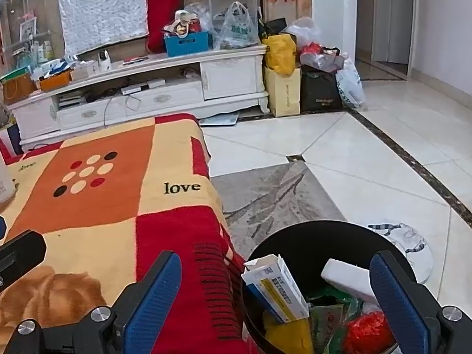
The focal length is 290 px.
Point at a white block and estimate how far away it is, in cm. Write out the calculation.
Pixel: (345, 278)
Opposite edges: (347, 293), (360, 267)
Apparent span = √((360 − 347)² + (293 − 267)²) = 29 px
Real span ≈ 3.5 cm
Distance = focal length × real span ÷ apparent span = 290 × 3.5 ÷ 29 = 35.0 cm
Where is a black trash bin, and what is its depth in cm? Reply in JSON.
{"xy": [343, 236], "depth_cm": 37.1}
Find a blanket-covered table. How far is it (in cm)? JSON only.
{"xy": [93, 222], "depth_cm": 34.7}
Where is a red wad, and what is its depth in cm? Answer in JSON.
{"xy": [369, 329], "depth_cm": 26.6}
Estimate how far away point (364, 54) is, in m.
3.627
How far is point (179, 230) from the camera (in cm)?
33.6
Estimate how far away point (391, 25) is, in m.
3.344
